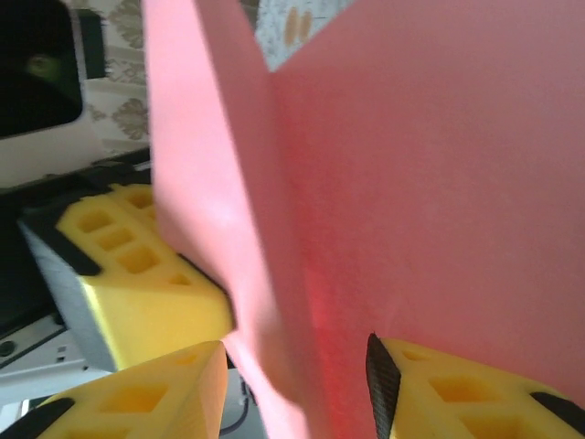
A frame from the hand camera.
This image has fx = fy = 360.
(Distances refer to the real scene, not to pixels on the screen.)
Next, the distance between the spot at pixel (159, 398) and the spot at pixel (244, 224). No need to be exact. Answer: About 4 centimetres
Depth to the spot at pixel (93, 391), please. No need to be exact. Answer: About 6 centimetres
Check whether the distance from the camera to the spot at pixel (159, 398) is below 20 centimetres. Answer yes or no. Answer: Yes
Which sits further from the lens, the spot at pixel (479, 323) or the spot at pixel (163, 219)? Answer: The spot at pixel (163, 219)
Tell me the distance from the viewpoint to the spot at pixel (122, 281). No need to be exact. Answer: About 9 centimetres
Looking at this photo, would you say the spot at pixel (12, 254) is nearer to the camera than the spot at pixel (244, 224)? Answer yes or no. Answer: No
